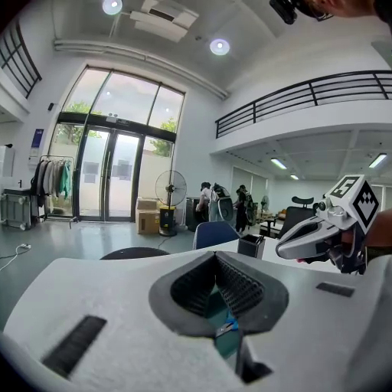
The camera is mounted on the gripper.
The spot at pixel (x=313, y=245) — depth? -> ~0.3 feet
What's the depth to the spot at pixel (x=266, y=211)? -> ~17.9 feet
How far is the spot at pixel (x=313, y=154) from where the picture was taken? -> ~8.1 feet
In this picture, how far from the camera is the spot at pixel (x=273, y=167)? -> ~15.6 feet
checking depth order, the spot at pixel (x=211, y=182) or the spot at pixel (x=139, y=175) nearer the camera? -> the spot at pixel (x=139, y=175)
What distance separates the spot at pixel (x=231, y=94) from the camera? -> ~11.4 feet
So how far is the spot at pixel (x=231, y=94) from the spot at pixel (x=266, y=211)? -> ~19.0 feet
